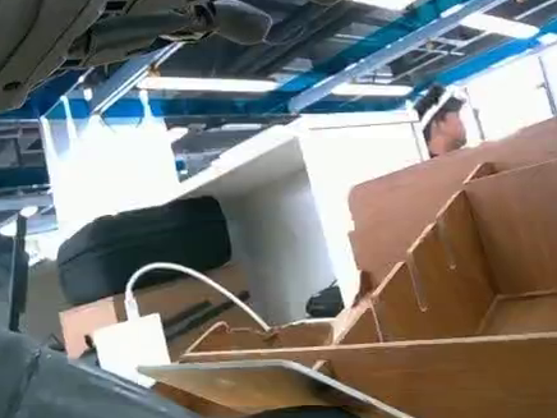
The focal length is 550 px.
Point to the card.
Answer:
[303,391]

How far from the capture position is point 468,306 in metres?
0.206

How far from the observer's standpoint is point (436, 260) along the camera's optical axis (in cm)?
19.8

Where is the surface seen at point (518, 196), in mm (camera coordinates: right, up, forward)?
(93, 5, 203)

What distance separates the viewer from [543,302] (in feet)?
0.669

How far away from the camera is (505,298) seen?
21.7 cm

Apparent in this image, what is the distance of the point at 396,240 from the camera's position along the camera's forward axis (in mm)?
279

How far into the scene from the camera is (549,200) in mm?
195

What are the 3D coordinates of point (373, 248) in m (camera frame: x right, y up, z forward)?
(0.051, -0.021, 0.289)

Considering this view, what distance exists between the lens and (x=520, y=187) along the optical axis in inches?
7.93

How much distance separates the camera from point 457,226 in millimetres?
211
